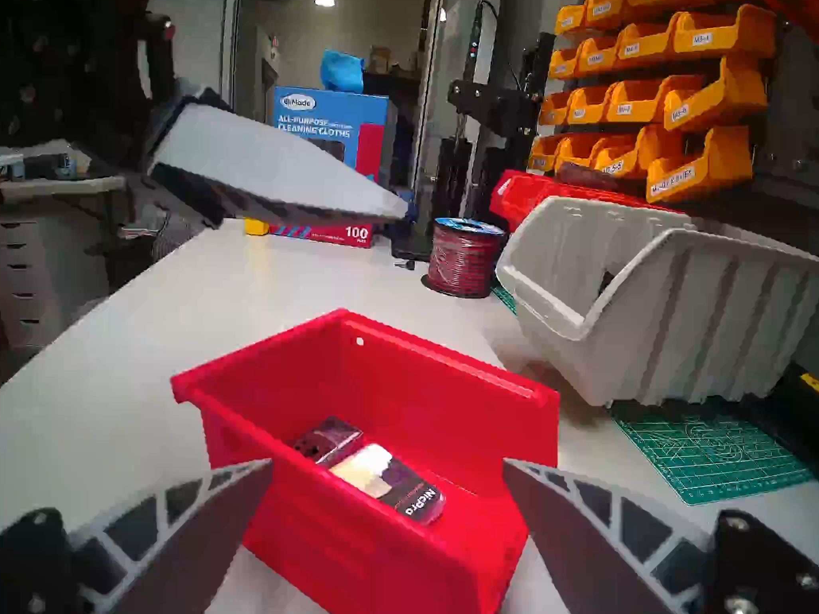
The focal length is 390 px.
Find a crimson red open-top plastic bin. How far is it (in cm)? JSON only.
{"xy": [421, 591], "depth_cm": 10.9}
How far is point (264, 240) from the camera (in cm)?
64.9
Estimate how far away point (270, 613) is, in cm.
14.2
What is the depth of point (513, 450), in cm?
18.5
